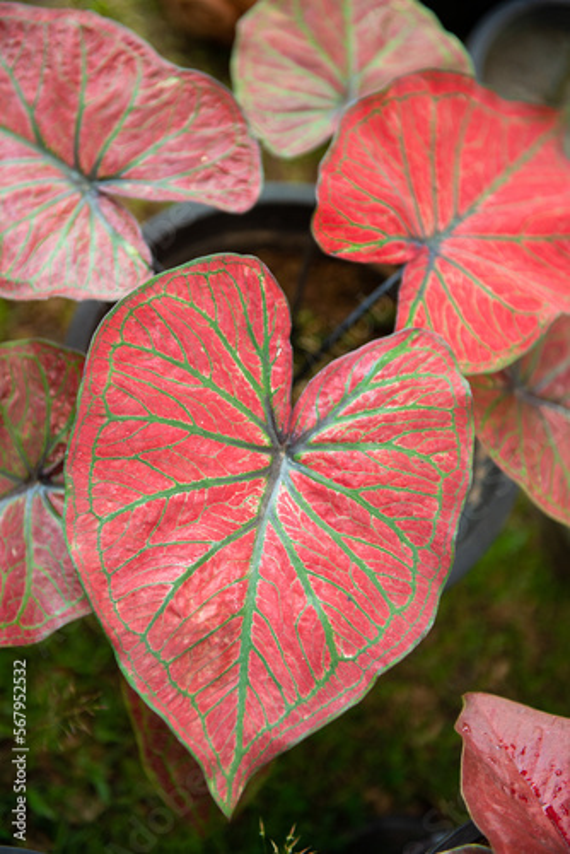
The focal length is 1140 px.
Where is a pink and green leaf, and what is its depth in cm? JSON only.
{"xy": [256, 508], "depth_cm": 42.6}
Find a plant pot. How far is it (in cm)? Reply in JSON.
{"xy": [306, 296], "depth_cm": 67.5}
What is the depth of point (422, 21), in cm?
55.2
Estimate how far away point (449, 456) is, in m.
0.425
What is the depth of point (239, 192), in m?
0.483
